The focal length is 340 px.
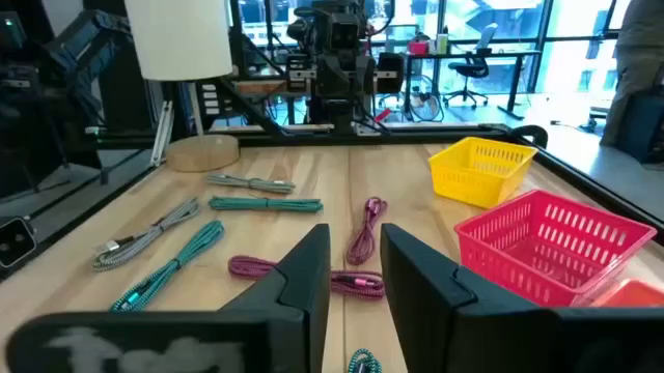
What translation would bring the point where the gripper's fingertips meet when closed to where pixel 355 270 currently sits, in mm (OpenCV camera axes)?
(16, 71, 242)

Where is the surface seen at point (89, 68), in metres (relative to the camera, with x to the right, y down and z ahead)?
(-0.508, -0.246, 0.706)

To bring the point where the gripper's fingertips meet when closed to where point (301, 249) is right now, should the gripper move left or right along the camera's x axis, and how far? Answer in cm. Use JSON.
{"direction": "left", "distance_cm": 1.8}

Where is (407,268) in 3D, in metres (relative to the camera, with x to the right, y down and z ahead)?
(0.020, 0.021, 0.086)

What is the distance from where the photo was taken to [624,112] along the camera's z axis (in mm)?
2875

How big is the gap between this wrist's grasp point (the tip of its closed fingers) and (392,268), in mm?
16

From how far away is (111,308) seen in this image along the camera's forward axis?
0.302 meters

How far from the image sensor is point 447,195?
500 millimetres

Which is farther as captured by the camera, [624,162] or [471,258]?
[624,162]

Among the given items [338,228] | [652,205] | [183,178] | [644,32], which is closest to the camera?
[338,228]

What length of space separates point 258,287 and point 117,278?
14.30 inches

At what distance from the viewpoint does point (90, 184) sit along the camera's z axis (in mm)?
2824

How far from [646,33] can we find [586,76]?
49.64 inches

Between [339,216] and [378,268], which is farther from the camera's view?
[339,216]

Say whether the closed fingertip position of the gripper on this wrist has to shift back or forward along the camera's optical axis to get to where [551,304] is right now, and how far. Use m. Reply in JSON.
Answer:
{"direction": "forward", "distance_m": 0.144}

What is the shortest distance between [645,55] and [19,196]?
505.0 centimetres

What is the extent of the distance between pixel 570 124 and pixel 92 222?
4.296 m

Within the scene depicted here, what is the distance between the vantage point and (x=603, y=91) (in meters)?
3.711

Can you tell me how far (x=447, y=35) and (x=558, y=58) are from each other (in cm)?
128.0

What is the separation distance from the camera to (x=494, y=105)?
159.07 inches

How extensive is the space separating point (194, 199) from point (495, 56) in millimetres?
4171

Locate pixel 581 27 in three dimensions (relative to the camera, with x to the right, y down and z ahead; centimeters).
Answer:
(277.0, -173.5, 367.5)

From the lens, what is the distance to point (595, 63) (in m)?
3.663

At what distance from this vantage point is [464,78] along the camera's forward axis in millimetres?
4003

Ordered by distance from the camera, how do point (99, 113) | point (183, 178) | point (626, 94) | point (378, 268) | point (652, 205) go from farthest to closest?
1. point (626, 94)
2. point (652, 205)
3. point (99, 113)
4. point (183, 178)
5. point (378, 268)

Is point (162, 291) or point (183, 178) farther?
point (183, 178)

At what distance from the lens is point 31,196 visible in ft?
8.680
